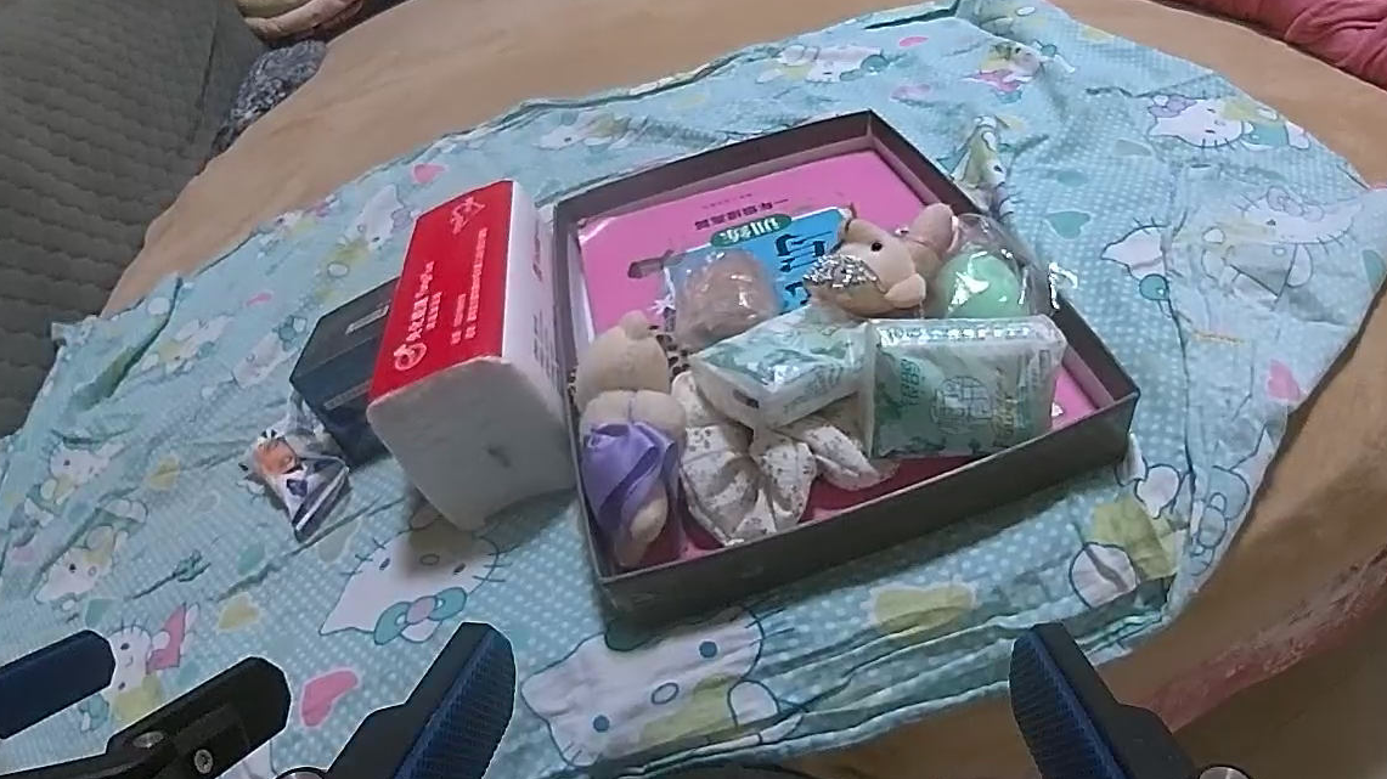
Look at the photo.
Would the small packet located at x=948, y=385 make it through a 100 mm-wide passage? (yes/no) Answer: yes
Let me know the depth of the small packet located at x=948, y=385. Answer: I'd say 273 mm.
Roughly how far is the dark shallow box located at x=677, y=588 from the small packet located at x=948, y=385 in the actual scene? Answer: Around 126 mm, point to point.
